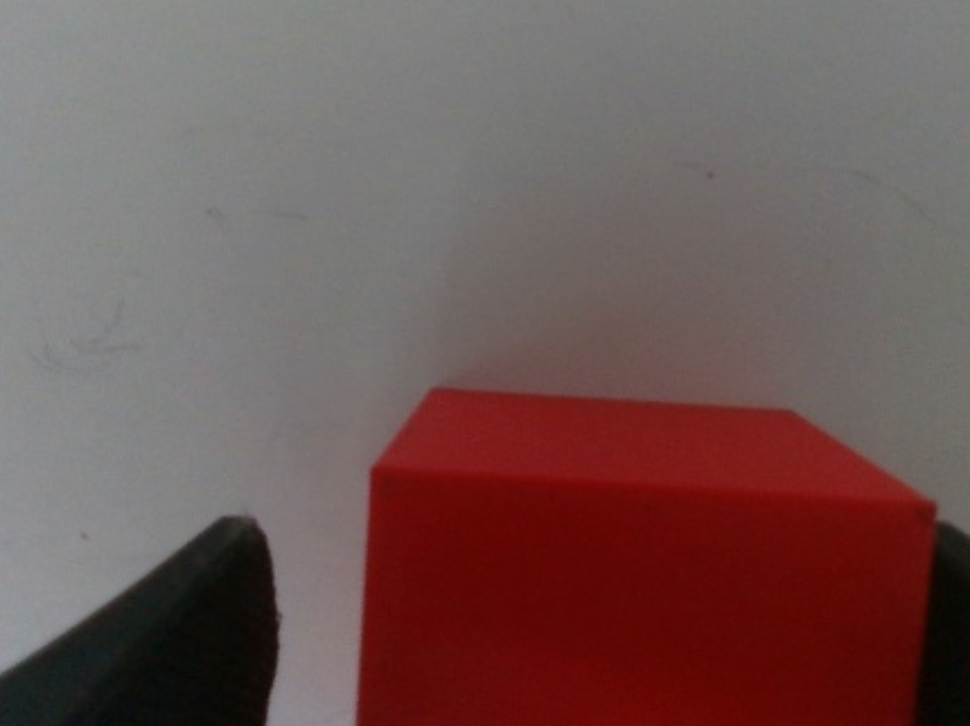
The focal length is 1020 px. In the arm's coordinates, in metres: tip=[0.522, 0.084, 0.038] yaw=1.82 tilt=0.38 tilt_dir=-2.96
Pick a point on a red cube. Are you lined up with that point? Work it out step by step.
Red cube: at (648, 564)
Going straight down, the gripper lands at: (573, 600)
Error right in the image ≈ 0.005 m
Error up in the image ≈ 0.009 m
Image right, in the arm's axes = (cos(yaw), sin(yaw)) = (cos(1.82), sin(1.82)) = (-0.247, 0.969)
Image up, in the arm's axes = (-sin(yaw), cos(yaw)) = (-0.969, -0.247)
Move = error right × image right + error up × image up = 0.005 × (-0.247, 0.969) + 0.009 × (-0.969, -0.247) = (-0.010, 0.003) m
Target = tip + move = (0.522, 0.084) + (-0.010, 0.003) = (0.512, 0.087) m
Length of the move = √((-0.010)² + 0.003²) = 0.010 m
Lined up (within 0.02 m)? 0.010 < 0.02, so yes
